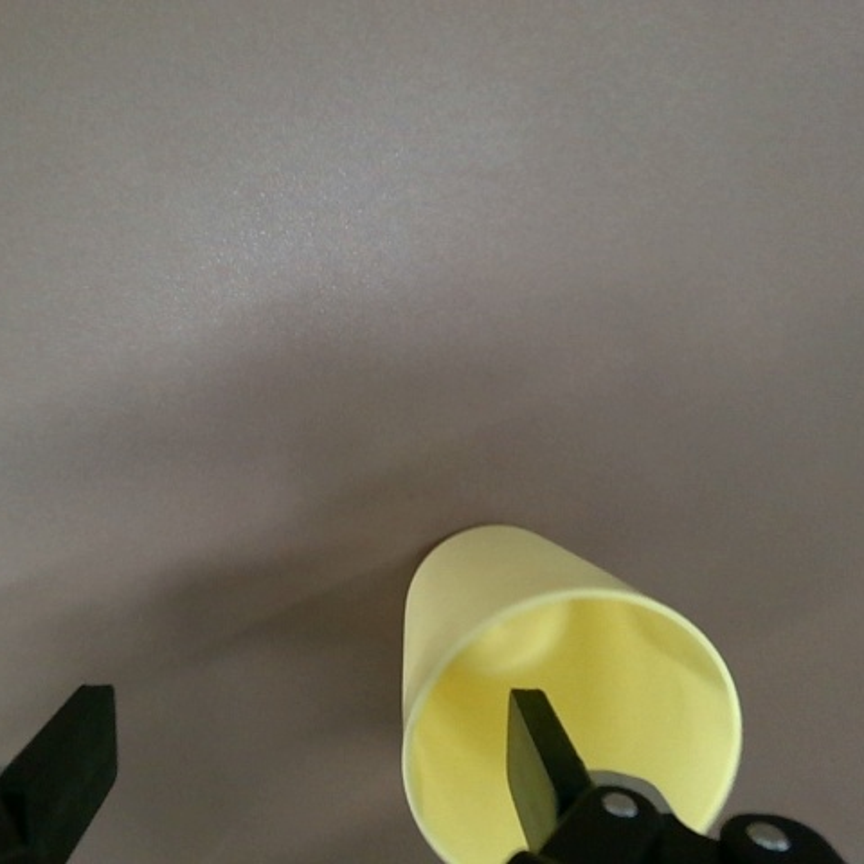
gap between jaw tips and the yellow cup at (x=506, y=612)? 2.0 in away.
